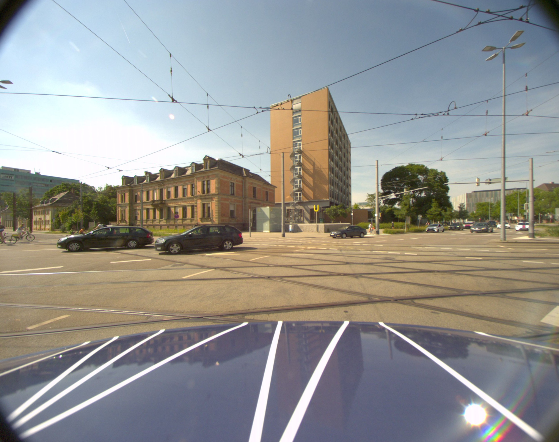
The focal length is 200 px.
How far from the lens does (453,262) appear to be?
26.1 feet

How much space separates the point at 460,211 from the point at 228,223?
200 feet

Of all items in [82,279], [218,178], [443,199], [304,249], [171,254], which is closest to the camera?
[82,279]

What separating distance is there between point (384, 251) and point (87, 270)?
44.2 ft

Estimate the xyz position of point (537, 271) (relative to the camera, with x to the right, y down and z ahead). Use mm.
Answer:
(8481, 1587, 6490)

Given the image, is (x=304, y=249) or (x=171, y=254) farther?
(x=304, y=249)

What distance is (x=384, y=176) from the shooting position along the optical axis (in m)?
66.8

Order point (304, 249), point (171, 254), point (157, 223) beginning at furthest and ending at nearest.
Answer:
point (157, 223), point (304, 249), point (171, 254)

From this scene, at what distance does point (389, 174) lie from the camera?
2564 inches

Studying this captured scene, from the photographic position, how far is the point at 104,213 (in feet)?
186

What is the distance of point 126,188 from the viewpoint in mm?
48341

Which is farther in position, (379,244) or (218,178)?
(218,178)

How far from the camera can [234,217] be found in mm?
37021

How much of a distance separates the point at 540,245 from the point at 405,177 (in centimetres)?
5445

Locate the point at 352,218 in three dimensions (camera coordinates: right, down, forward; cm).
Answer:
(1995, -143, 5412)

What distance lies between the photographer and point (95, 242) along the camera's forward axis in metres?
11.4

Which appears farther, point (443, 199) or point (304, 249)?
point (443, 199)

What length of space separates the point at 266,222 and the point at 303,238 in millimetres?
10685

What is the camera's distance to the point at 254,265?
25.8ft

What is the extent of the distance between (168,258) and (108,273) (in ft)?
9.61

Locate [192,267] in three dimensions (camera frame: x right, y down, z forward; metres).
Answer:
(-3.38, 1.70, 7.51)

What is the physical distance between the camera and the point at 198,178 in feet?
119

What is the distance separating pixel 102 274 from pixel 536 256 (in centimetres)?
1818
